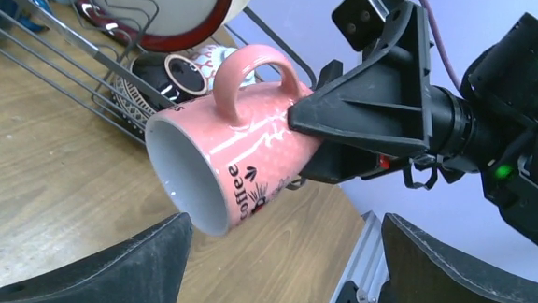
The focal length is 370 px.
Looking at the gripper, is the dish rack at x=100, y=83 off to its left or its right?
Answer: left
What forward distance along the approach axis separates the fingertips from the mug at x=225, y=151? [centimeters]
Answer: 3.0
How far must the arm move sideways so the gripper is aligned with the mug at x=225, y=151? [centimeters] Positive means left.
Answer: 2.7
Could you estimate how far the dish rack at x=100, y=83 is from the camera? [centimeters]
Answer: 37.8
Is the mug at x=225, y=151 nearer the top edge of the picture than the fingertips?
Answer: yes
